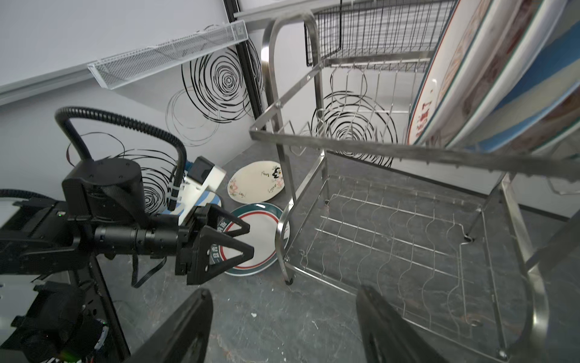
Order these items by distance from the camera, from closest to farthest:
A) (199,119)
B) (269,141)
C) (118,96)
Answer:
(269,141), (118,96), (199,119)

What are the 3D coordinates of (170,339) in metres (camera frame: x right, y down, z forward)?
(-0.035, 0.046, 0.063)

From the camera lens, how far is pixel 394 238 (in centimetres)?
45.3

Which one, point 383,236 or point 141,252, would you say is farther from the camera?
point 383,236

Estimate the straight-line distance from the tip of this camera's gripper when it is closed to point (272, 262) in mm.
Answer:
363

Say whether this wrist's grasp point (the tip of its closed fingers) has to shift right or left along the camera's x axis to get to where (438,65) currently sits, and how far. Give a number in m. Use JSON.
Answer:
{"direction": "right", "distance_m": 0.158}

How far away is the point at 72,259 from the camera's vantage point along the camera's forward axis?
24.5cm

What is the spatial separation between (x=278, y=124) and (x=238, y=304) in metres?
0.344

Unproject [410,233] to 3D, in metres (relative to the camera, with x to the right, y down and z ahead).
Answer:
(0.286, 0.112, 0.455)

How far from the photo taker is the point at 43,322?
0.301 metres

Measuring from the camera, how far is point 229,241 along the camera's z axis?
271 millimetres

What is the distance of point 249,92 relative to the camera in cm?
87.0

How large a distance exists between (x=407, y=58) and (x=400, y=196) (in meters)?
0.334

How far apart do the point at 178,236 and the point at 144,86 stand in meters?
0.534

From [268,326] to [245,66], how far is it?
0.815 m

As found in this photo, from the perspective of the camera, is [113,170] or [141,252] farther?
[141,252]

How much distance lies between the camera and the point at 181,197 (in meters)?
0.293

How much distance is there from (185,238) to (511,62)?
1.059 feet

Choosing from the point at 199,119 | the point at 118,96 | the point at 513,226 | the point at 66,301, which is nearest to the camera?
the point at 513,226

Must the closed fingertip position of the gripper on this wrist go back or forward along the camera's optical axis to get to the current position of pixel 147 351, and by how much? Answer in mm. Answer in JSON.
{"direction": "back", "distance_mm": 35}

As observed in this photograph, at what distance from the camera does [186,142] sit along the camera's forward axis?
29.09 inches

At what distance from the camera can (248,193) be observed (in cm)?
64.0

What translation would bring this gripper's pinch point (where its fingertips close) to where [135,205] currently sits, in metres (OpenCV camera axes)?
(-0.185, -0.020, 0.160)

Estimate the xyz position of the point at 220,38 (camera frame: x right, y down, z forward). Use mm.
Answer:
(-206, -434, 662)

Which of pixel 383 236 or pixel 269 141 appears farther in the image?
pixel 383 236

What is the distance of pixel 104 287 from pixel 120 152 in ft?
1.127

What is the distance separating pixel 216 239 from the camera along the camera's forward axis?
261 mm
